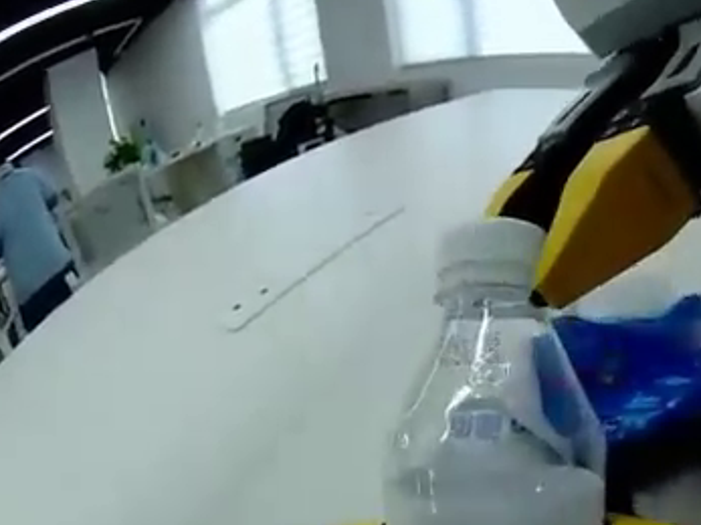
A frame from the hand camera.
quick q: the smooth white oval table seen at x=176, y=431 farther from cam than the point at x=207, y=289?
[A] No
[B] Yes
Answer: A
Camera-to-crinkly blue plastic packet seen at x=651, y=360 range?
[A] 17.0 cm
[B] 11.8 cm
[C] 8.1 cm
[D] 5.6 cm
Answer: A
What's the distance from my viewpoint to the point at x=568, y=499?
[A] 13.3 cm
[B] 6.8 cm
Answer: B
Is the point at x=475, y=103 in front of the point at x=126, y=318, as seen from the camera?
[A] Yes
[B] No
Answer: B
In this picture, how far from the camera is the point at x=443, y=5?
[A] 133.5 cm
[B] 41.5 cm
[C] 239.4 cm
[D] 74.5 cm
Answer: C
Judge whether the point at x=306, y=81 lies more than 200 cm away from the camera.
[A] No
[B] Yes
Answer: B
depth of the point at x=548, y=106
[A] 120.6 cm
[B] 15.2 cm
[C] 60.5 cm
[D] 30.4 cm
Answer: A
